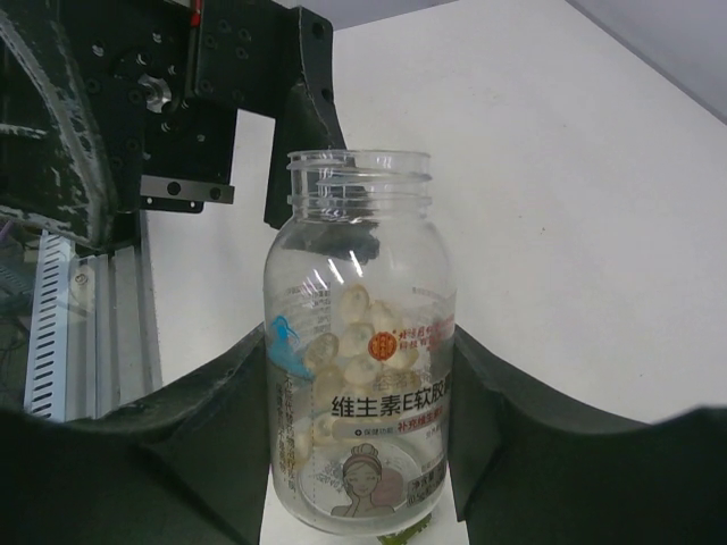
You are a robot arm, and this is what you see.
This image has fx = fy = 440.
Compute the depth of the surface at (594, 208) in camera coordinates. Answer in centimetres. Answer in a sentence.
Its depth is about 48.1 cm.
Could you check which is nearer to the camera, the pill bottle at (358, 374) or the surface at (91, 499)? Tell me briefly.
Should be the surface at (91, 499).
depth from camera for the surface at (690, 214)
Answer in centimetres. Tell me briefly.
About 46.9 cm.
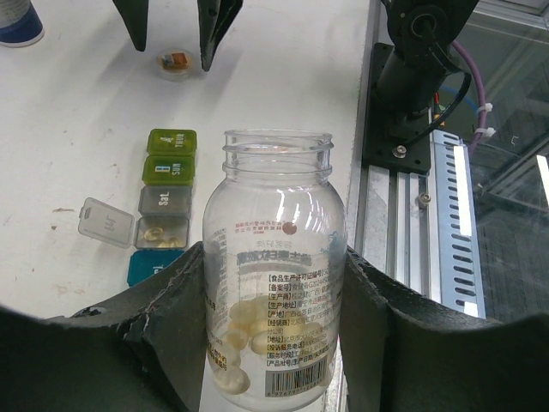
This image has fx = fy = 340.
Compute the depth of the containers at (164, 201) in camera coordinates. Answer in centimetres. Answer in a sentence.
Its depth is about 26.2 cm.
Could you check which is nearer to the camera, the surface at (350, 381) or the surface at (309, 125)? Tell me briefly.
Should be the surface at (350, 381).
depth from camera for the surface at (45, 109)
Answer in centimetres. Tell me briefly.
About 32.1 cm.
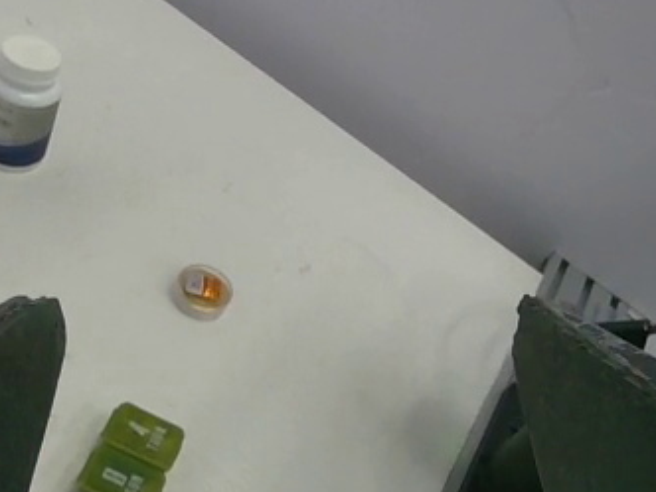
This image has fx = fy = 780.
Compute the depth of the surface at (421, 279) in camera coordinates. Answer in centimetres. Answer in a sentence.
Its depth is about 65.6 cm.
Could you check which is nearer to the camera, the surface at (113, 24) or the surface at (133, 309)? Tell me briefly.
Should be the surface at (133, 309).
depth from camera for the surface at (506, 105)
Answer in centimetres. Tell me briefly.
About 73.5 cm.
